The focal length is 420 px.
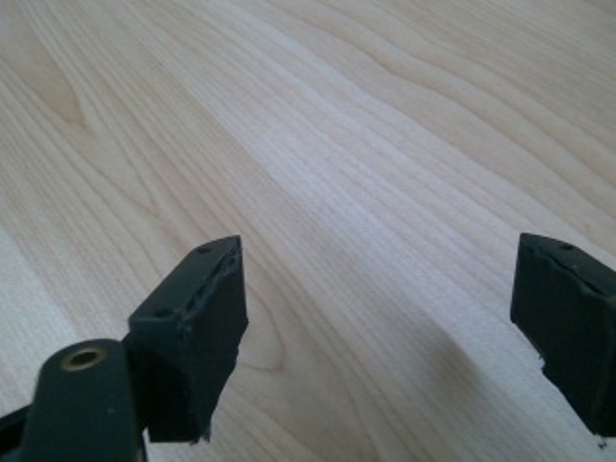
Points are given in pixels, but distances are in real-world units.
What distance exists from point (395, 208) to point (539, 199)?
5.2cm

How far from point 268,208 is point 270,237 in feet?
0.036

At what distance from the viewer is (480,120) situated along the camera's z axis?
0.157m

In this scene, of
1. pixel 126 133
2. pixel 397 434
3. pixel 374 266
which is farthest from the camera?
pixel 126 133

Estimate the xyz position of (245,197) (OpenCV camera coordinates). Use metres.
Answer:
(-0.021, -0.011, 0.145)

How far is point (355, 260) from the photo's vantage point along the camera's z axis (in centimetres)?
13.2

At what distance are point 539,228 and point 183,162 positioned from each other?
12.6 centimetres

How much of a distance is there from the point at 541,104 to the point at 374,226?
90 millimetres

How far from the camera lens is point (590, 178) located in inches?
5.63

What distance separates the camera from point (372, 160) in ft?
0.493

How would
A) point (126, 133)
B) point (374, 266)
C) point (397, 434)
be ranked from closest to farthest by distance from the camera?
1. point (397, 434)
2. point (374, 266)
3. point (126, 133)

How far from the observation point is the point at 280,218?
141mm

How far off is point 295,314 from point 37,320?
7.5 centimetres

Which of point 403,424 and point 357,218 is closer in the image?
point 403,424

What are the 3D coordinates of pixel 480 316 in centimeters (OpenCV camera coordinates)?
(5.2, 2.6, 12.2)

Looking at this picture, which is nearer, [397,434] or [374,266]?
[397,434]

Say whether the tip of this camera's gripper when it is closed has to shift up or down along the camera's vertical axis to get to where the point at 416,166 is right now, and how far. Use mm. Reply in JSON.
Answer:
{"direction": "up", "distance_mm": 30}

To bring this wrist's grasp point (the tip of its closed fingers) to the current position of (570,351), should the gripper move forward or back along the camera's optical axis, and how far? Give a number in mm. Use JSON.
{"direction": "back", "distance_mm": 38}

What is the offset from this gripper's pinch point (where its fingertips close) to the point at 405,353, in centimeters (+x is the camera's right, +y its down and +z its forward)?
(0.9, 2.9, 0.7)

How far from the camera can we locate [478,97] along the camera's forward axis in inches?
6.41

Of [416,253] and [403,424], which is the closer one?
[403,424]

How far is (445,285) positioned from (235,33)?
13.9 cm

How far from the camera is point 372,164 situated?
15.0 centimetres

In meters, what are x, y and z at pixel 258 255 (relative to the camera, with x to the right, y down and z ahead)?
(-0.015, 0.008, 0.135)

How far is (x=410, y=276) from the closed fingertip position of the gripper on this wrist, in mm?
24

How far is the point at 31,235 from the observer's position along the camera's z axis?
5.56 inches

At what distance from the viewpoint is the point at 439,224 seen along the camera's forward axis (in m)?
0.137
